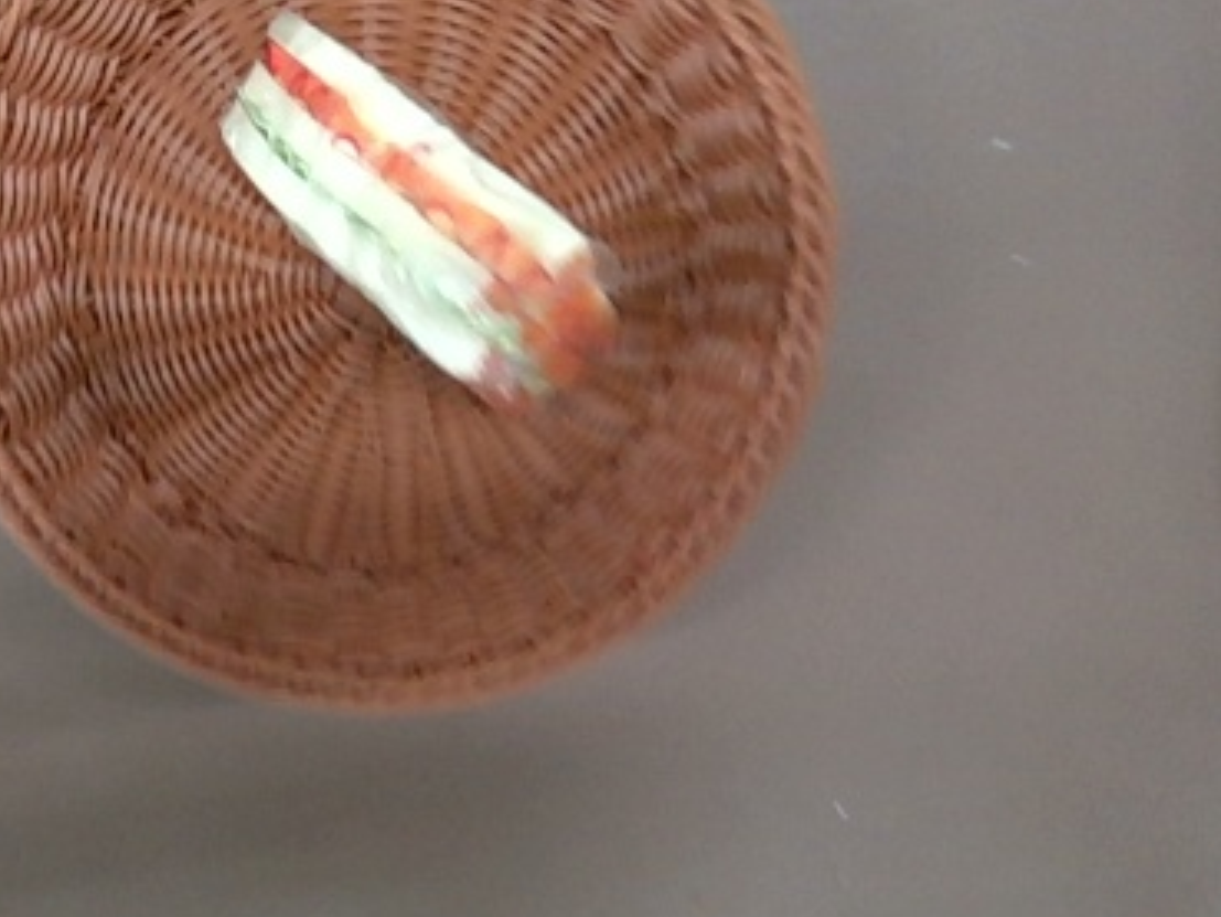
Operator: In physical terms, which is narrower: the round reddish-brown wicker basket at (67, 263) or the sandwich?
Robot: the sandwich
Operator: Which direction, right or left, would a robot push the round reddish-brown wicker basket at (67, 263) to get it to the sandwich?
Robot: right
